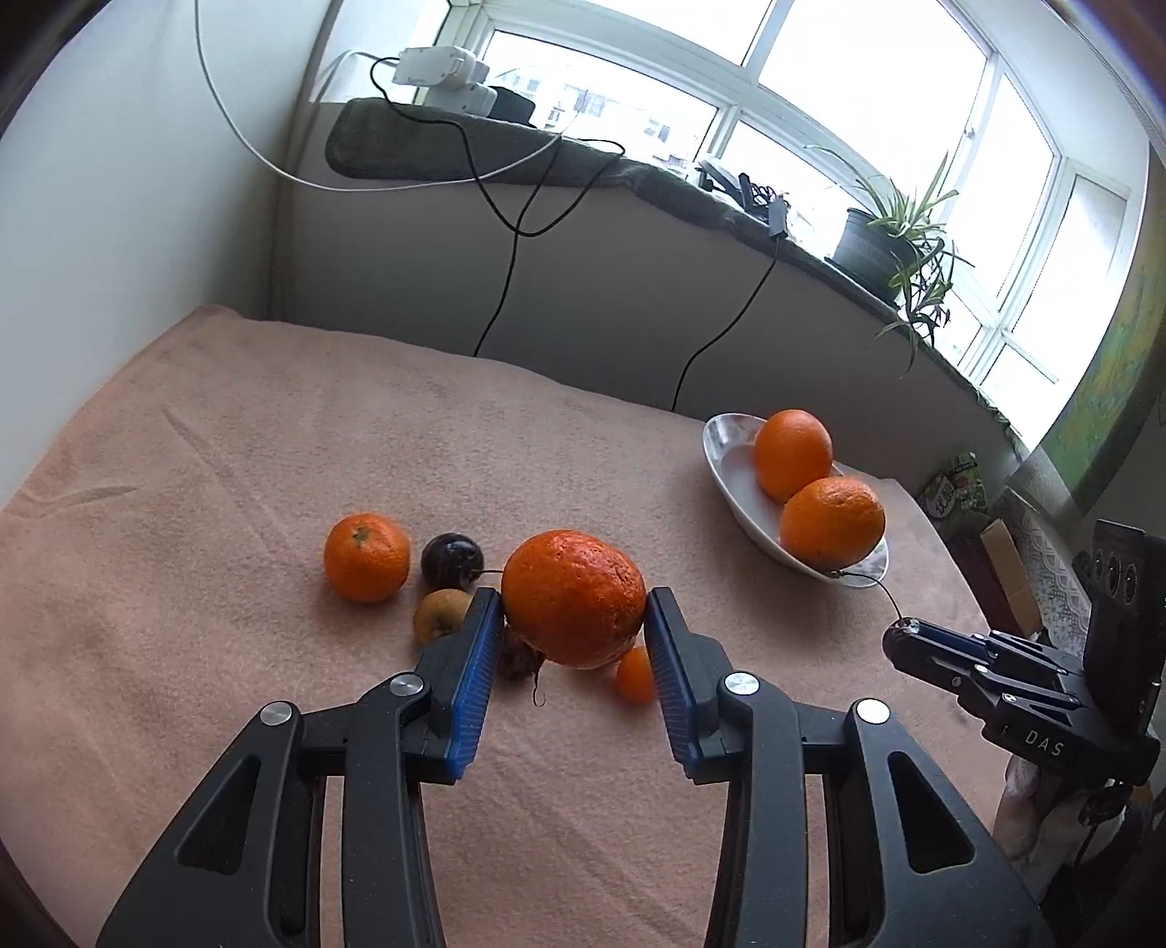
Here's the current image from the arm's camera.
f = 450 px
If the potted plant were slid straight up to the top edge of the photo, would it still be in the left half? no
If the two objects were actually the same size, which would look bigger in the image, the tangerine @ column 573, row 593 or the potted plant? the tangerine
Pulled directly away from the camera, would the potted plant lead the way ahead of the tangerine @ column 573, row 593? yes
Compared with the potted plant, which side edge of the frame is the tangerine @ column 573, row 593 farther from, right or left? right
